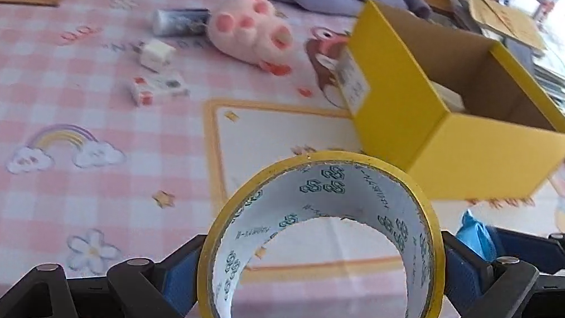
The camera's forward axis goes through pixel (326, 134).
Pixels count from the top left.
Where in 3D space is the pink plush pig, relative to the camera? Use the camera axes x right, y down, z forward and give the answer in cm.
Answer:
[-8.9, -12.2, 45.6]
